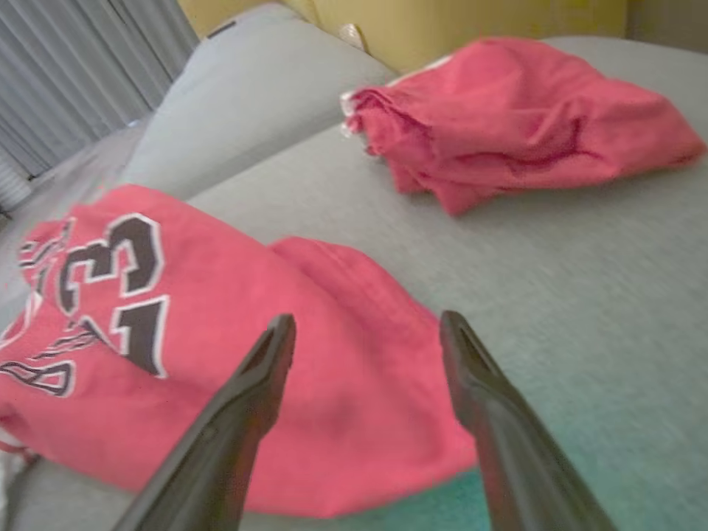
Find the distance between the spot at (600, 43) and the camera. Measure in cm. That's 36.6 cm.
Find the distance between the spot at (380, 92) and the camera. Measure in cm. That's 20.6 cm.
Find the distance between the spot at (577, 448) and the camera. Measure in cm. That's 11.4 cm.
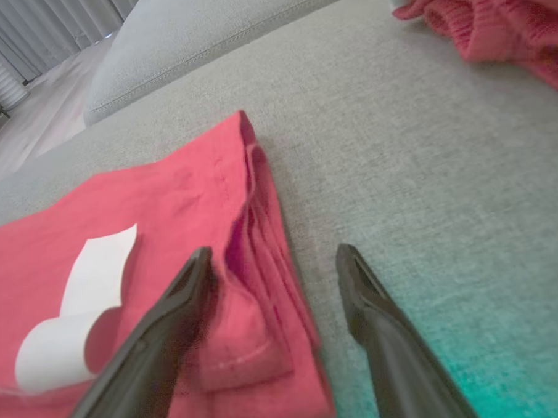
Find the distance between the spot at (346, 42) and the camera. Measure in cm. That's 20.4 cm.
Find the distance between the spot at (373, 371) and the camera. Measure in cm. That's 7.1 cm.
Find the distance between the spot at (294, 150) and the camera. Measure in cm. That's 14.7 cm.
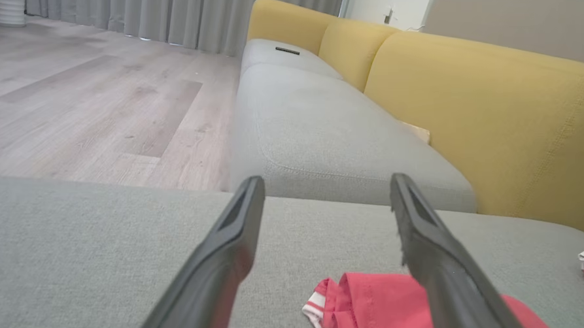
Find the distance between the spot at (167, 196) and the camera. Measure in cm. That's 41.0 cm.
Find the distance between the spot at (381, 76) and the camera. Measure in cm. That's 148.7 cm.
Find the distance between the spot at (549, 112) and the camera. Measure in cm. That's 63.5 cm.
